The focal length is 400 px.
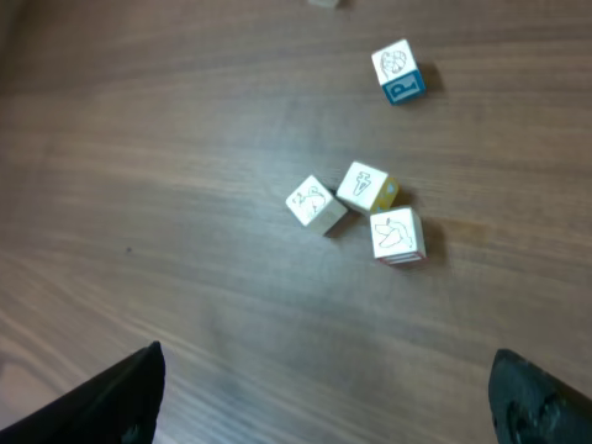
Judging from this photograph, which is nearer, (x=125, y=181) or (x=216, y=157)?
(x=216, y=157)

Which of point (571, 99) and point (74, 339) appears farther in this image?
point (74, 339)

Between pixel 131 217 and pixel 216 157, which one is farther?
pixel 131 217

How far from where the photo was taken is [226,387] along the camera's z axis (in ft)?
1.083

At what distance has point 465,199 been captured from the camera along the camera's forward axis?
0.897ft

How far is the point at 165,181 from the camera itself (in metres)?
0.428

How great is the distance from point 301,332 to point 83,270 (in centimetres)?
28.1

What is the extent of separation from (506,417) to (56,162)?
59.1 cm

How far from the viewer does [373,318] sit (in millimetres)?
285

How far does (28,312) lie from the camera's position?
485mm

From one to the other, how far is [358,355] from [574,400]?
8.99 inches

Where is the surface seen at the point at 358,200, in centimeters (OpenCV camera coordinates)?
(4.5, -1.5, 28.1)

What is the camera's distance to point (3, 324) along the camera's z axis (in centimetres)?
50.3

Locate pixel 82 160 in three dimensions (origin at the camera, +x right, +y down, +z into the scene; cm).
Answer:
(-26.3, -7.5, 51.3)

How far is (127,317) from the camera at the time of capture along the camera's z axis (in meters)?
0.404

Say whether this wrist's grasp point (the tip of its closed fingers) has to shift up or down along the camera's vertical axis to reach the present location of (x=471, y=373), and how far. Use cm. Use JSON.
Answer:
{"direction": "down", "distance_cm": 6.1}

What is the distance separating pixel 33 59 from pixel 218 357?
0.589 m

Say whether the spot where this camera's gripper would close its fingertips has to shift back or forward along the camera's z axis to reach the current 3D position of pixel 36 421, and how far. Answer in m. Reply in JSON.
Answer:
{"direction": "back", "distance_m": 0.031}

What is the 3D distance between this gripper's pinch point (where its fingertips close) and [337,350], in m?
0.207

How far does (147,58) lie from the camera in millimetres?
504

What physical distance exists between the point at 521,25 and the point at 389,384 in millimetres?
280

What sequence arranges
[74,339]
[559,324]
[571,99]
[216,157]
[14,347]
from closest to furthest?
[559,324]
[571,99]
[216,157]
[74,339]
[14,347]

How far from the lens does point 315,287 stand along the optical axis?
31.4cm

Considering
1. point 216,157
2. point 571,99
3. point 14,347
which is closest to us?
point 571,99

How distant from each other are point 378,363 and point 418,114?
190 millimetres

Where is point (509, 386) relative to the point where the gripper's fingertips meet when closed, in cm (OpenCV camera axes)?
(3.8, 0.0, -1.4)

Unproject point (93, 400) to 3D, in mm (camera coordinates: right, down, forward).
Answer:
(-34, 30, 70)
